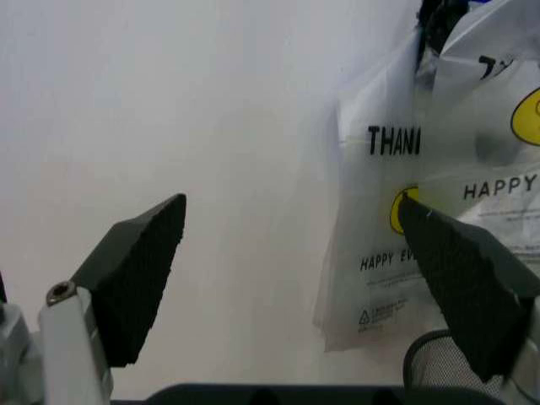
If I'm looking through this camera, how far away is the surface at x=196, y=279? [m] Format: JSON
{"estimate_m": 0.517}

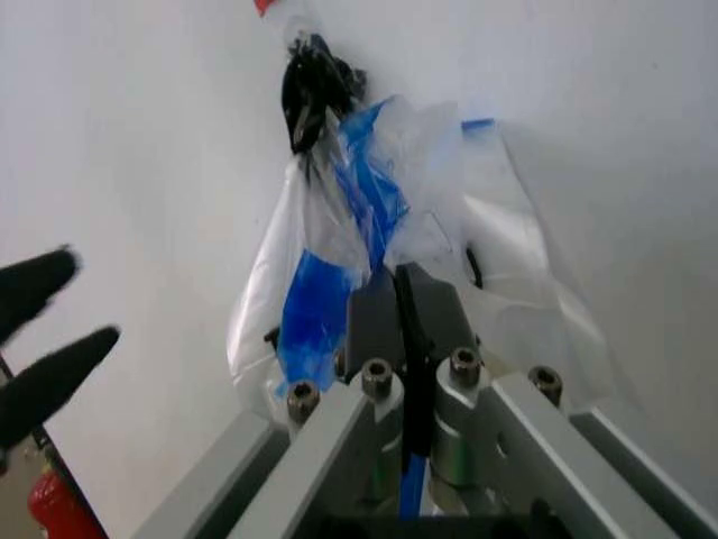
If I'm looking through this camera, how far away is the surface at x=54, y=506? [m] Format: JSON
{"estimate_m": 0.741}

